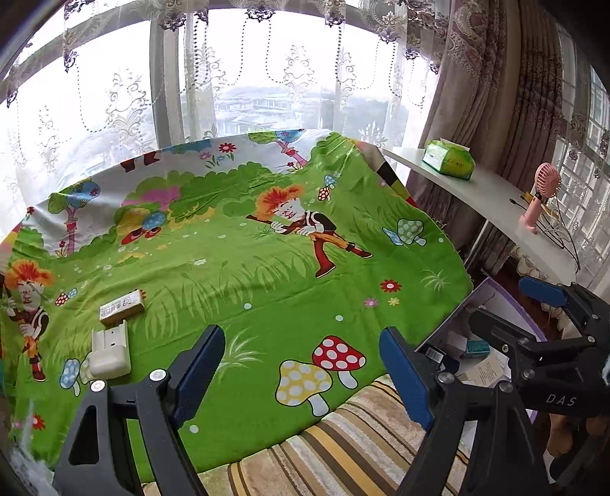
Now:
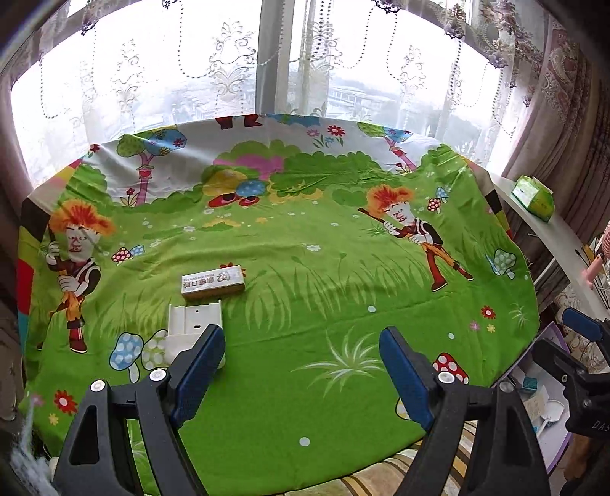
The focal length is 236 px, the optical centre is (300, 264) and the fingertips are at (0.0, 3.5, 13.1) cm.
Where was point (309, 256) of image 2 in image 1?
[195, 270]
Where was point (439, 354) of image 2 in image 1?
[323, 338]
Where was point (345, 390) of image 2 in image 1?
[224, 382]
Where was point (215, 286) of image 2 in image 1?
[121, 310]
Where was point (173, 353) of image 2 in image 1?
[94, 367]
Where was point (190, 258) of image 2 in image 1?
[108, 291]
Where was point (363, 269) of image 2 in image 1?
[242, 272]
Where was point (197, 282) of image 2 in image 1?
[109, 309]
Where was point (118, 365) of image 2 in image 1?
[66, 384]
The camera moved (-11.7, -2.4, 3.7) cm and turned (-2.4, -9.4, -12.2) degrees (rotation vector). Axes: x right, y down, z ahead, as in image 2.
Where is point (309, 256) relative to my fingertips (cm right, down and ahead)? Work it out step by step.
Same point in image 1: (195, 270)
Lens distortion: too large to triangulate
Depth ≈ 33.6 cm
Right of the camera ≈ 1.1 cm
Down from the camera ≈ -1.0 cm
Offset = (right, down, depth) - fingertips = (1.1, -1.0, 33.6) - (0.0, 3.5, 13.1) = (1.1, -4.5, 20.5) cm
Would closing now pinch that exact spot? no
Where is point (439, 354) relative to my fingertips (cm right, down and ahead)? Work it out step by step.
Same point in image 1: (323, 338)
Lens distortion: too large to triangulate
Depth ≈ 24.1 cm
Right of the camera ≈ 17.2 cm
Down from the camera ≈ 11.3 cm
Offset = (right, down, depth) - fingertips = (17.2, 11.3, 24.1) - (0.0, 3.5, 13.1) = (17.2, 7.8, 11.0) cm
Would closing now pinch that exact spot? no
